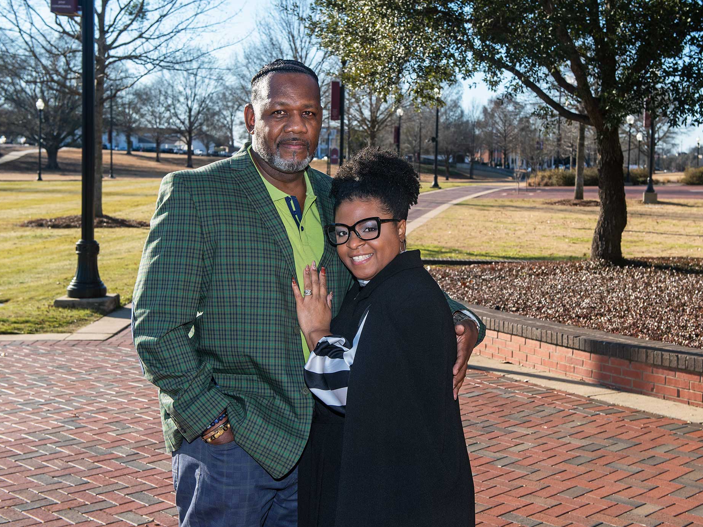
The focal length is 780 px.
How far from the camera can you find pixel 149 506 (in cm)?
411

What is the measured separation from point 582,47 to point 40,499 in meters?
9.23

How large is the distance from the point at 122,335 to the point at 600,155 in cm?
701

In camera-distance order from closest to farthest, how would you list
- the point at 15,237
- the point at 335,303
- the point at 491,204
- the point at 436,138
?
the point at 335,303
the point at 15,237
the point at 491,204
the point at 436,138

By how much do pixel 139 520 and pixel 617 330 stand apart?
4980 millimetres

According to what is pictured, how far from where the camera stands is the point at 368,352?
1.96 meters

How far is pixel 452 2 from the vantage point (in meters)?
10.4

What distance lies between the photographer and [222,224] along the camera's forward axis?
2364mm

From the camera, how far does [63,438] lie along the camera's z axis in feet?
17.1

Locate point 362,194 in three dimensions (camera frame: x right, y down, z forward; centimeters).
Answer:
(3, -20, 231)

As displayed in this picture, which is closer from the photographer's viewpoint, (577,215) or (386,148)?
(386,148)

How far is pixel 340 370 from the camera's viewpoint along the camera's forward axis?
210 cm

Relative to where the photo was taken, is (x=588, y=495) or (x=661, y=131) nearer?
(x=588, y=495)

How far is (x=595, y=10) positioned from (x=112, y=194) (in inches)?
1211

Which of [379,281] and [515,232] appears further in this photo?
[515,232]

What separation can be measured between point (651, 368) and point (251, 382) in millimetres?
4703

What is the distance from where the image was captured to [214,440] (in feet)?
7.39

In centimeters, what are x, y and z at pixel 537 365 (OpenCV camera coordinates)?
(172, 94, 718)

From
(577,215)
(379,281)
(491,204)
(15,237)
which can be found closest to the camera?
(379,281)

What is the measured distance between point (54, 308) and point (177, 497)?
8.55 metres

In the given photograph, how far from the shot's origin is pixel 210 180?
2.41 metres

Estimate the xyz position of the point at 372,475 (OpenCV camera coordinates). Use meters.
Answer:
(0.05, 0.53, 1.96)

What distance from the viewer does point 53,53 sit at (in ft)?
59.3
